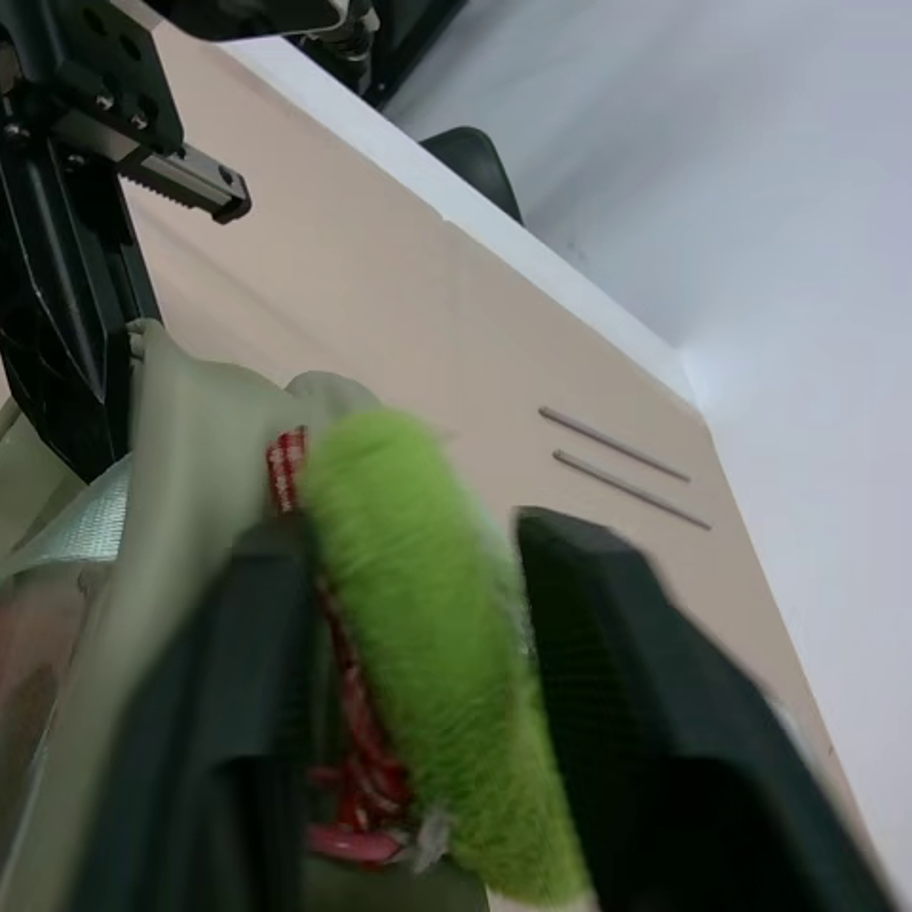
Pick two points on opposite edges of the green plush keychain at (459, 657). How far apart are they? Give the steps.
Physical span ~ 1.9 cm
Opposite edges: (374, 691), (519, 635)
Span in pixels = sqrt((519 - 374)**2 + (691 - 635)**2) = 155 px
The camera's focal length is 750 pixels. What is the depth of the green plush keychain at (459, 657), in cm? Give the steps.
Distance = focal length * physical span / span in pixels = 750 * 1.9 / 155 = 9.2 cm
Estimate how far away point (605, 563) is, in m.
0.077
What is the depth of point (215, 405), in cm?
11.1
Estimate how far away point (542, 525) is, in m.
0.090
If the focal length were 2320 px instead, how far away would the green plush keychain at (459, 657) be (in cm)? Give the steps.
Distance = focal length * physical span / span in pixels = 2320 * 1.9 / 155 = 28.4 cm
